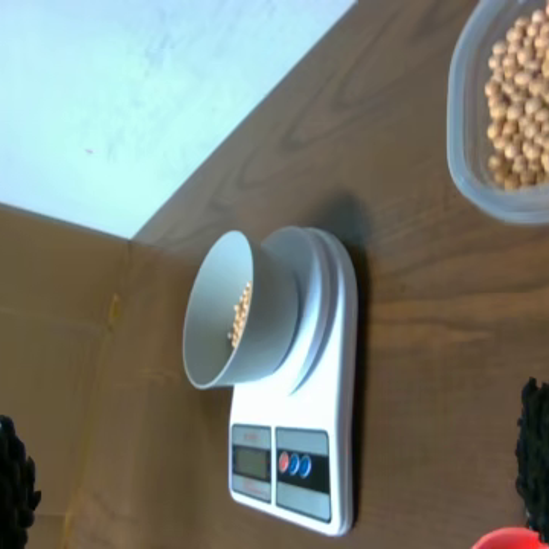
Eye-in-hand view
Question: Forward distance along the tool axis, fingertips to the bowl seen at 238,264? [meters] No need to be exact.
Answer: 0.31 meters ahead.

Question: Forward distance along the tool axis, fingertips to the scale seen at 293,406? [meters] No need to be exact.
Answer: 0.22 meters ahead.

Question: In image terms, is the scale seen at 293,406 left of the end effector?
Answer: No

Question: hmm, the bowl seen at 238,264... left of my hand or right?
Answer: For the bowl seen at 238,264, it's left.

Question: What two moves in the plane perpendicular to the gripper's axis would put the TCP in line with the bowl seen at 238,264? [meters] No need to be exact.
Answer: The alignment correction needed for the bowl seen at 238,264 in gripper coordinates is 0.02 meters left and 0.10 meters down.

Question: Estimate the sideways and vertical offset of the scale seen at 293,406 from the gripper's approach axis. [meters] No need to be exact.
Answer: Move the gripper 0.03 meters right and 0.17 meters down.

